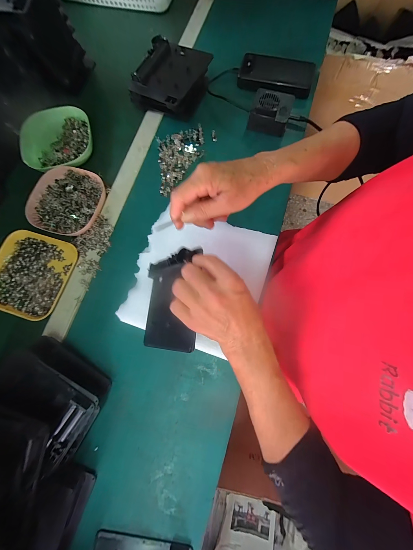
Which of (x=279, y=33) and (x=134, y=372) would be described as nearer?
(x=134, y=372)

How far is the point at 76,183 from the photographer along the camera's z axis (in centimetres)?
40.3

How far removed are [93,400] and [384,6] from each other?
1573 mm

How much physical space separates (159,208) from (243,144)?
228 mm

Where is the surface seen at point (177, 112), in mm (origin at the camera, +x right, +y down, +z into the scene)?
(-58, -327, 420)

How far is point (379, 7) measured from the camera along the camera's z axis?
84.5cm

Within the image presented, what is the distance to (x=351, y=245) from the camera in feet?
0.726

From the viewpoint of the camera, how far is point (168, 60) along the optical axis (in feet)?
1.361

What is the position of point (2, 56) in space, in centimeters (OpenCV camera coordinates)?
(-36.1, -38.6, 36.8)

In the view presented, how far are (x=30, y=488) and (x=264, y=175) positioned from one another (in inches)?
17.34

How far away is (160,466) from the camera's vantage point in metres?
0.304

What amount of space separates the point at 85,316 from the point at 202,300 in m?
0.252

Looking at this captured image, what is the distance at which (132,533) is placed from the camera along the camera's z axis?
284 millimetres

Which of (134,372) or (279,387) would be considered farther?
(134,372)

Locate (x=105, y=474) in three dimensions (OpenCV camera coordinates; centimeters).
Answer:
(-14.5, 28.6, 29.8)

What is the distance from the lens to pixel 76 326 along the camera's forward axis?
0.350 meters

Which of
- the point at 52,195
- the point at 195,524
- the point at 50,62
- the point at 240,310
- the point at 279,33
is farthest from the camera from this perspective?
the point at 279,33

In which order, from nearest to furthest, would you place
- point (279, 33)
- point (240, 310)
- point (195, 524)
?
point (240, 310), point (195, 524), point (279, 33)

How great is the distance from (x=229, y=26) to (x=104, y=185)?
1.830ft

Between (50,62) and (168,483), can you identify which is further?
(50,62)

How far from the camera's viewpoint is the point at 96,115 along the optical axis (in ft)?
1.636

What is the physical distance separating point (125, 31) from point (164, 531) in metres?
1.091

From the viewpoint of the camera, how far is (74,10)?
1.814ft
